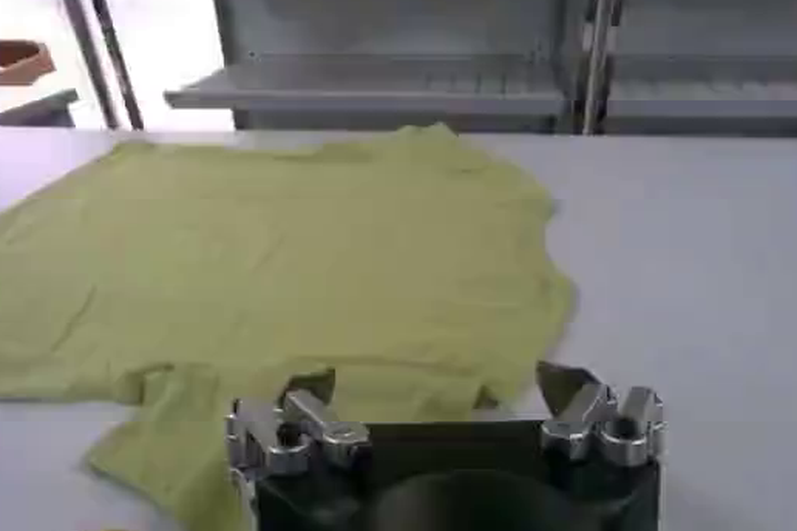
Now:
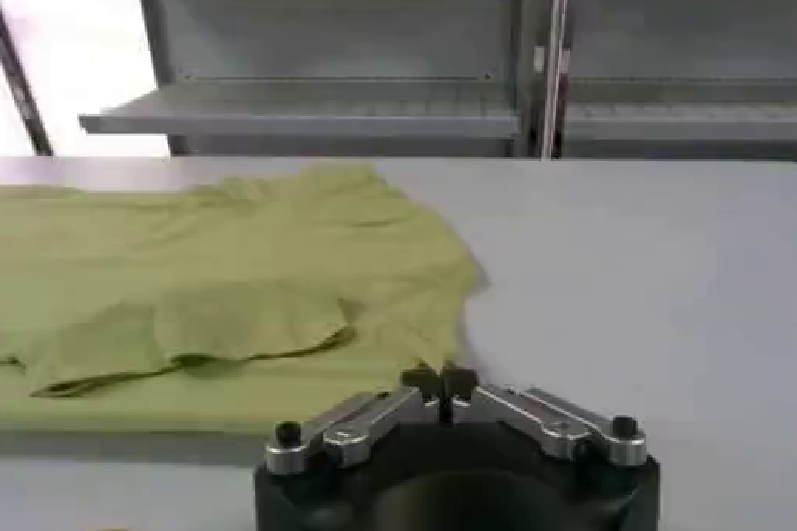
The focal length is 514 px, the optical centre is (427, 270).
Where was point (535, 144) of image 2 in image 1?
[579, 119]
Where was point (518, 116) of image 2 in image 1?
[563, 93]
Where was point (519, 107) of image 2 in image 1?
[565, 83]
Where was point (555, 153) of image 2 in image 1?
[598, 129]
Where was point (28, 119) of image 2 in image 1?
[125, 95]
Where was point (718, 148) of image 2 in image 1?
[758, 124]
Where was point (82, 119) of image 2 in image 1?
[166, 95]
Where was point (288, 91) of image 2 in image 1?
[347, 68]
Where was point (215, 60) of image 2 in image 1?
[278, 38]
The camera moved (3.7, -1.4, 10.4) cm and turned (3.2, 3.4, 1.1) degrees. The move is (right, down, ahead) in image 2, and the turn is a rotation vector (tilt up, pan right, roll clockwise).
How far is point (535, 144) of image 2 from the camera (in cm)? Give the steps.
Same point in image 1: (579, 119)
Lens distortion: small
With the camera's turn undone = (579, 119) rotated by (-3.2, -3.4, -1.1) degrees = (542, 149)
Shift in x = 542 - 535 = 7 px, too small to triangulate
Estimated depth ≈ 89.5 cm
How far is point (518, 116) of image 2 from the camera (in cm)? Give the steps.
Same point in image 1: (563, 93)
Lens distortion: small
With the camera's turn undone = (563, 93) rotated by (-3.2, -3.4, -1.1) degrees = (526, 124)
Shift in x = 526 - 518 = 8 px, too small to triangulate
Estimated depth ≈ 98.9 cm
